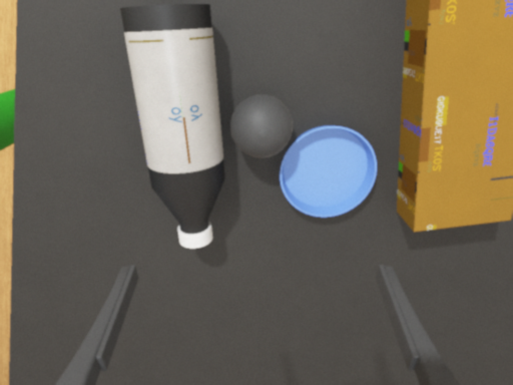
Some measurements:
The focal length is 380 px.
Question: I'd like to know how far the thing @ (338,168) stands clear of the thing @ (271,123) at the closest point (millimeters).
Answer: 9

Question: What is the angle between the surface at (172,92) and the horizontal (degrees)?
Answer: 4

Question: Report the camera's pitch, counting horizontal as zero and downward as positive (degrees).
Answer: 65

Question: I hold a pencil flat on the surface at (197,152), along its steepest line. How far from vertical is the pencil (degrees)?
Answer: 63

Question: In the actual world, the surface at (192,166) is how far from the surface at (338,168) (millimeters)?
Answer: 141

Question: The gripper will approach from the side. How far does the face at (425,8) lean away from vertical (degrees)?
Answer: 2

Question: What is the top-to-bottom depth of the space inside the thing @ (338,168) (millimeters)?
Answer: 12

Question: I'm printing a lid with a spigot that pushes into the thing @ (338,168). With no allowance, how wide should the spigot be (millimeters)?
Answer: 84

